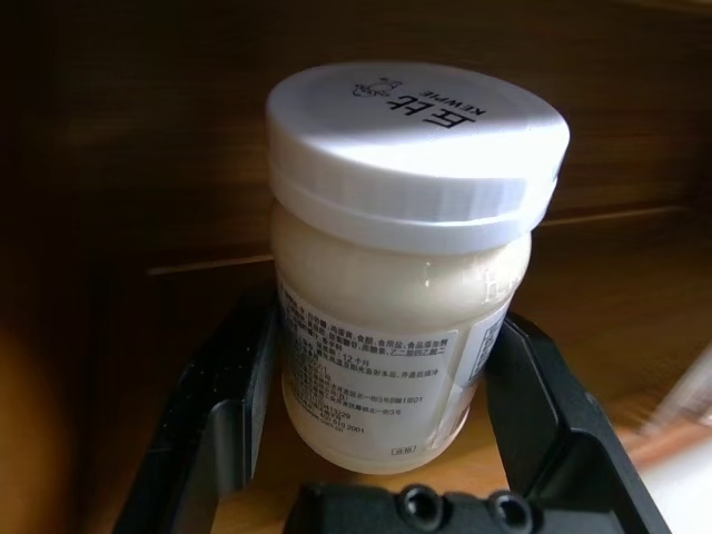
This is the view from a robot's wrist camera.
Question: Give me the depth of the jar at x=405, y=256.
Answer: 6.4 cm

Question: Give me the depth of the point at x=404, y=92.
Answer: 7.9 cm

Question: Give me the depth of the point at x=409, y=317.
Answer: 6.9 cm

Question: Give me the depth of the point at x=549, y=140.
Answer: 6.6 cm

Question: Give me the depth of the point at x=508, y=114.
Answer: 7.4 cm

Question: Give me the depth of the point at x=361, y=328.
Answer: 7.2 cm

